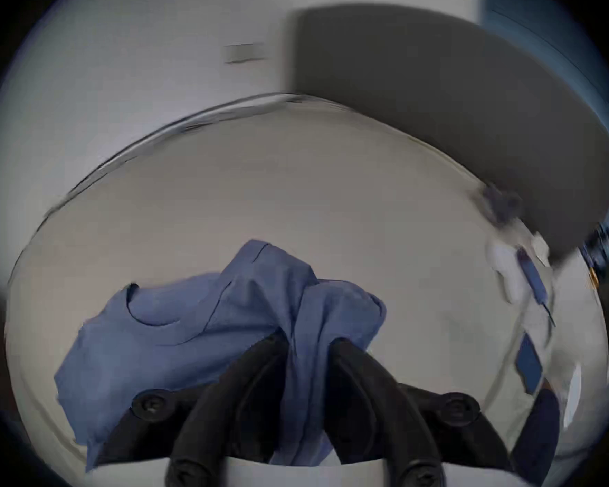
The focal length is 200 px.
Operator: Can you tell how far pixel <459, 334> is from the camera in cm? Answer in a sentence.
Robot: The estimated depth of pixel <459, 334> from the camera is 20.7 centimetres.
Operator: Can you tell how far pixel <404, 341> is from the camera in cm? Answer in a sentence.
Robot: The estimated depth of pixel <404, 341> from the camera is 21.2 centimetres.
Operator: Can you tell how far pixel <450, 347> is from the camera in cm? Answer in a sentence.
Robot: The estimated depth of pixel <450, 347> from the camera is 19.8 centimetres.
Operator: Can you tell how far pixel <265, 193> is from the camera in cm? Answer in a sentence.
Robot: The estimated depth of pixel <265, 193> from the camera is 37.9 centimetres.
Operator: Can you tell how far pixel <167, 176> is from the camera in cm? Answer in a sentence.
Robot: The estimated depth of pixel <167, 176> from the camera is 44.5 centimetres.
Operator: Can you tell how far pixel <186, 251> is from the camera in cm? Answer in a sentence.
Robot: The estimated depth of pixel <186, 251> from the camera is 29.7 centimetres.
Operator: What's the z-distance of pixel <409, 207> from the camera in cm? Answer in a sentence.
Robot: Looking through the camera, pixel <409, 207> is about 35.9 centimetres away.
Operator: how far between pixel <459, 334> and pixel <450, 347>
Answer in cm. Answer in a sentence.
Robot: The distance from pixel <459, 334> to pixel <450, 347> is 2.8 centimetres.
